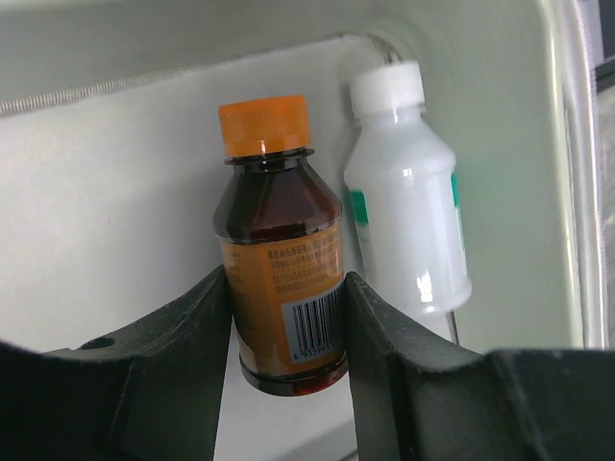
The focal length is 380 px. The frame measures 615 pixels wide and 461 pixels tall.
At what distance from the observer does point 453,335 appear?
0.223m

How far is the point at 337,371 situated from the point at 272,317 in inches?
1.28

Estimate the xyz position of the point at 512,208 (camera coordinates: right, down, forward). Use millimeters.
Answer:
(82, -10, 148)

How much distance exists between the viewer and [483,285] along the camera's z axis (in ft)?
0.590

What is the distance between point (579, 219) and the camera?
0.129m

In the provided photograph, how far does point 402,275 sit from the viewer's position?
15.3 centimetres

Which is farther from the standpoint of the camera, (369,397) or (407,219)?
(407,219)

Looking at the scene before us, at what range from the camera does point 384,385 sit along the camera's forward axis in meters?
0.074

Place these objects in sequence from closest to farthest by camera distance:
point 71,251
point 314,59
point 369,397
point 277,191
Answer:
point 369,397, point 277,191, point 71,251, point 314,59

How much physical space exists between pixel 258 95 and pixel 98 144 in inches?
2.60

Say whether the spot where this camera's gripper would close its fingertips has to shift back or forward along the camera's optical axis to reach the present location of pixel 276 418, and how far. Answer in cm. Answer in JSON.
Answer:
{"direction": "forward", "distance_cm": 3.9}

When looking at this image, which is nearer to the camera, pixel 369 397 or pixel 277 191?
pixel 369 397

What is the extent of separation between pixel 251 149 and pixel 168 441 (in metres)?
0.078

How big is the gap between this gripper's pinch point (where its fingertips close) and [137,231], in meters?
0.064

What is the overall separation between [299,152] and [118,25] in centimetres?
6.1

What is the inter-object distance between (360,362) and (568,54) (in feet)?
0.374

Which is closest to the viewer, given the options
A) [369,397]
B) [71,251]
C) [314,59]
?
[369,397]

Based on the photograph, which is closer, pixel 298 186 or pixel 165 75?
pixel 298 186

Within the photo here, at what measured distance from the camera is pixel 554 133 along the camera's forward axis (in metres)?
0.124

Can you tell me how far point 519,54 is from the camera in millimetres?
124

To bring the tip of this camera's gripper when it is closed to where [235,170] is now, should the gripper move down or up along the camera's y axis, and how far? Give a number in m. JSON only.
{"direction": "up", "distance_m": 0.038}

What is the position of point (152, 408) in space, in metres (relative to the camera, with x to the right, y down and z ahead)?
(-0.028, 0.032, 0.068)

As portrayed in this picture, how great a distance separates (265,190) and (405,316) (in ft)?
0.178

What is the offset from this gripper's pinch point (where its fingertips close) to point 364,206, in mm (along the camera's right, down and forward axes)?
(30, -28, 3)

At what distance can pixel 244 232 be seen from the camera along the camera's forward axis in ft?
0.377

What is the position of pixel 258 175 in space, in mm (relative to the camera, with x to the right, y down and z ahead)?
(-15, -18, 117)

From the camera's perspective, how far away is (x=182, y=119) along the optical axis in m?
0.150
